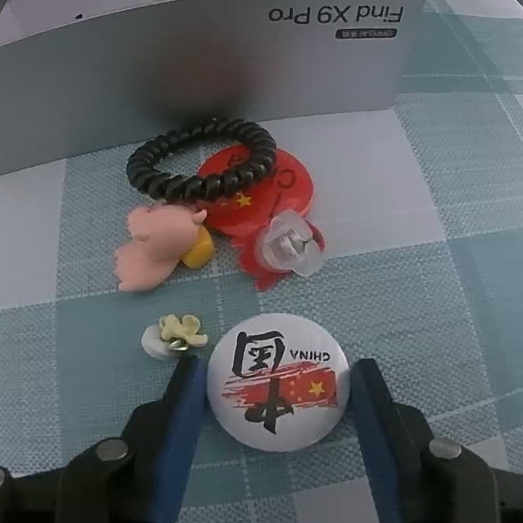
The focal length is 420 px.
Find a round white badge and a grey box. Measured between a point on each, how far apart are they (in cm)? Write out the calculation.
Round white badge: at (277, 374), depth ~ 11.7 cm
Grey box: at (73, 50), depth ~ 11.1 cm
Offset across the image ~ 12.0 cm
Depth offset = 11.7 - 11.1 = 0.6 cm
Total distance = sqrt(offset across the image**2 + depth offset**2) = sqrt(12.0**2 + 0.6**2) = 12.0 cm
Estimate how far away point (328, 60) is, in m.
0.140
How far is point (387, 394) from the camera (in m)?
0.098
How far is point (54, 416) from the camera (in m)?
0.118
